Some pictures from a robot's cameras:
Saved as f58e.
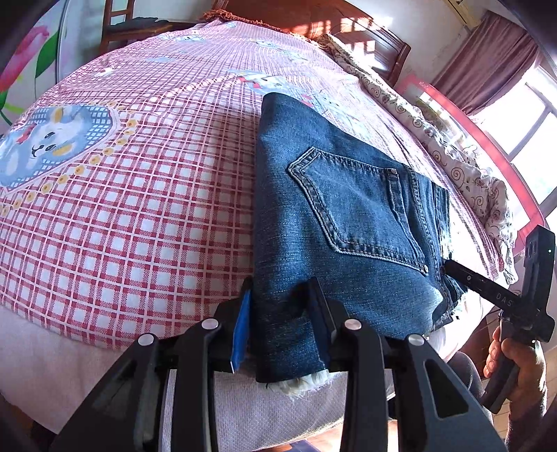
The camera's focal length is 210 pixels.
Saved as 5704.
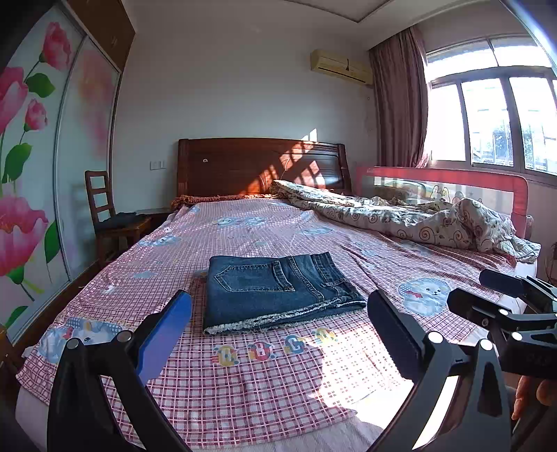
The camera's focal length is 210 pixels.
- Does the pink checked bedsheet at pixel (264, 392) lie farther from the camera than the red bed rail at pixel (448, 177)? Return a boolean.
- False
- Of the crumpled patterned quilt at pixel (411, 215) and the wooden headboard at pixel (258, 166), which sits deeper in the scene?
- The wooden headboard.
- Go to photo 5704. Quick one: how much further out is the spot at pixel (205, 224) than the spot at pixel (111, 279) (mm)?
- 640 mm.
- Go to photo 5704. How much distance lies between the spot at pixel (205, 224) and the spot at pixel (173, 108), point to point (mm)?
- 1541 mm.
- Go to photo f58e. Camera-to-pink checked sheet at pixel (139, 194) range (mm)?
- 116 mm.
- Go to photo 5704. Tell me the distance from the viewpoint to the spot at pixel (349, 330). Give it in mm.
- 293 mm.
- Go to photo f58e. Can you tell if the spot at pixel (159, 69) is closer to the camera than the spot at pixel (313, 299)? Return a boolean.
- False
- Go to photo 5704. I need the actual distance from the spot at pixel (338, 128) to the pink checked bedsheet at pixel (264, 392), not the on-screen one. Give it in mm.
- 2603 mm.
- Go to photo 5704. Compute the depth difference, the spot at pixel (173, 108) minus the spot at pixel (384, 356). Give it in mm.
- 1469 mm.
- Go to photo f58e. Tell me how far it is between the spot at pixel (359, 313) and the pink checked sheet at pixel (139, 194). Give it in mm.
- 155 mm.
